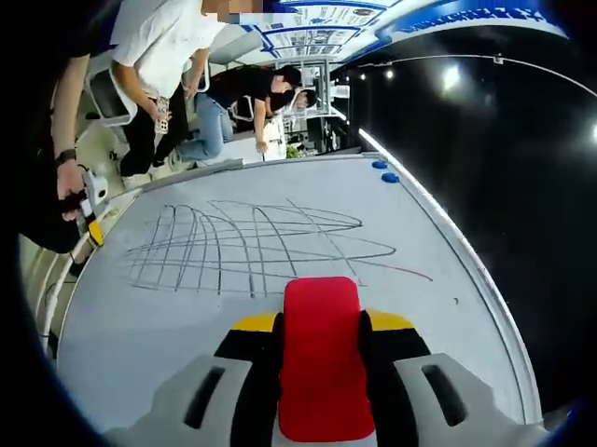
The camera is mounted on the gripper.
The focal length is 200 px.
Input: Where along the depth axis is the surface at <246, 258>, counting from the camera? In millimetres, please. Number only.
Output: 178
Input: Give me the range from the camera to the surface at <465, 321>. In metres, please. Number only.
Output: 0.106
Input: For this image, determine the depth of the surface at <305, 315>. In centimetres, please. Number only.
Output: 11.7
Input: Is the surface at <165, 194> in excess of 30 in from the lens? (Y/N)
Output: N
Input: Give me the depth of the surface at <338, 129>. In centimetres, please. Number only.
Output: 462.1
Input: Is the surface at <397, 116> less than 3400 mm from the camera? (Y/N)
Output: Y
